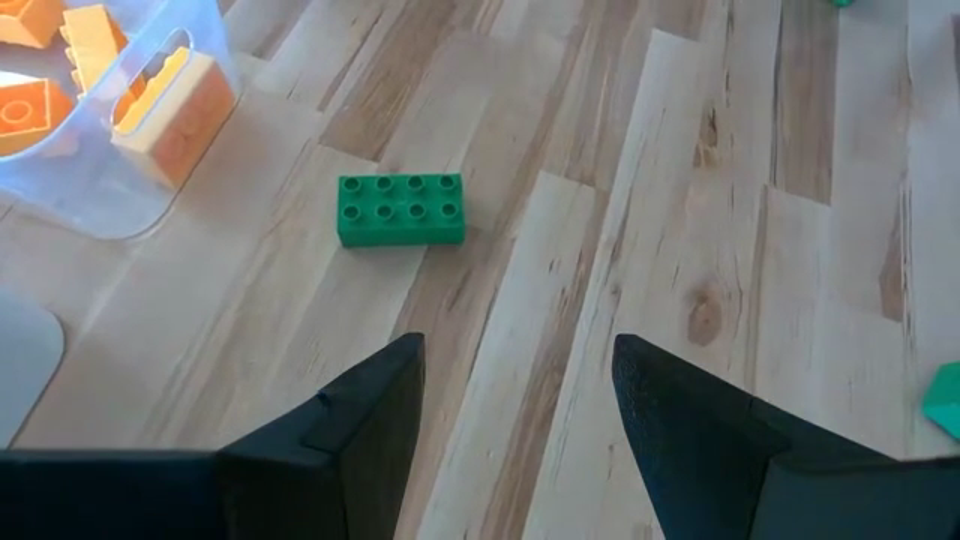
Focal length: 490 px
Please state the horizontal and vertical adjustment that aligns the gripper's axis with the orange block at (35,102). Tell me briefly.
Shift 0.238 m left and 0.054 m up.
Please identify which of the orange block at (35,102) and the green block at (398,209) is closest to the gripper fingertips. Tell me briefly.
closer: the green block
